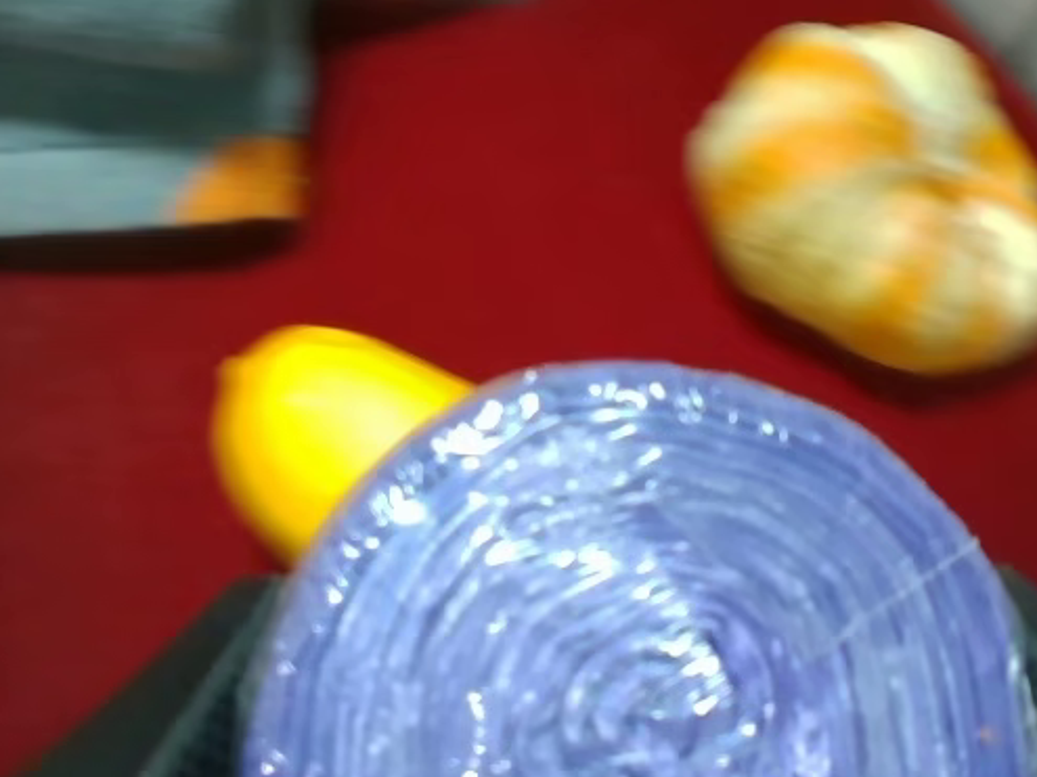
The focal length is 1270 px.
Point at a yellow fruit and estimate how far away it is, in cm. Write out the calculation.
Position in the image: (315, 407)
Edge pixels: (228, 493), (381, 344)
Size in pixels = √((381 − 228)² + (493 − 344)²) = 214 px
True size ≈ 5.2 cm
Distance from the camera = focal length × true size ÷ size in pixels = 1270 × 5.2 ÷ 214 = 30.9 cm
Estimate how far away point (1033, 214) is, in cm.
37.6
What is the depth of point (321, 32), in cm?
39.2
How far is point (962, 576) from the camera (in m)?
0.096
